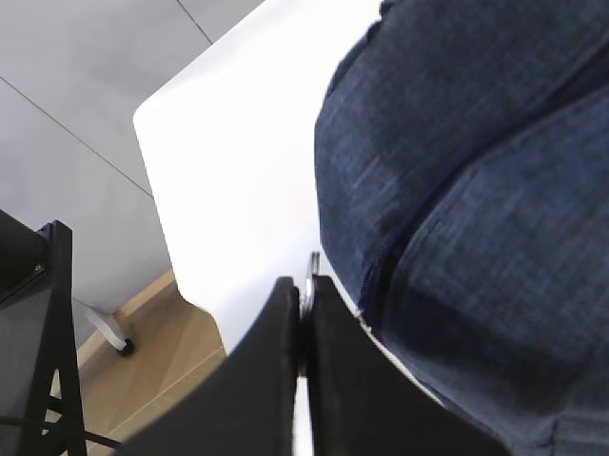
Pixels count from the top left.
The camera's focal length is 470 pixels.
* **distance camera to the black stand at pixel <38, 332> (cm):** 50.0
* **the spot at <26, 176> / the black stand at pixel <38, 332> distance (cm):** 99.3
* **depth of the spot at <13, 237> (cm):** 51.8
* **farther item, the spot at <89, 77> vs the spot at <128, 313>:** spot at <128, 313>
